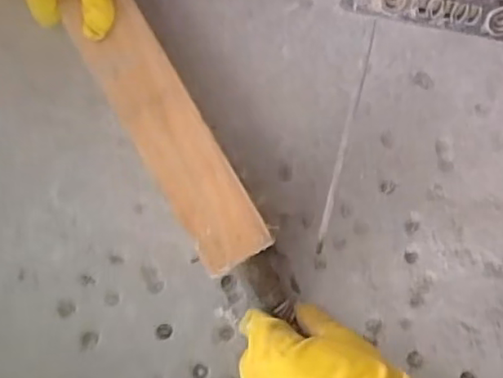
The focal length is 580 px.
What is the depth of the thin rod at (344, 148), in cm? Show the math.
Edges: (376, 18), (316, 255)
Real size ≈ 17.7 cm
Size in the image = sqrt((376 - 316)^2 + (255 - 18)^2) = 244 px
Distance from the camera = focal length * real size / size in the image = 580 * 17.7 / 244 = 42.1 cm
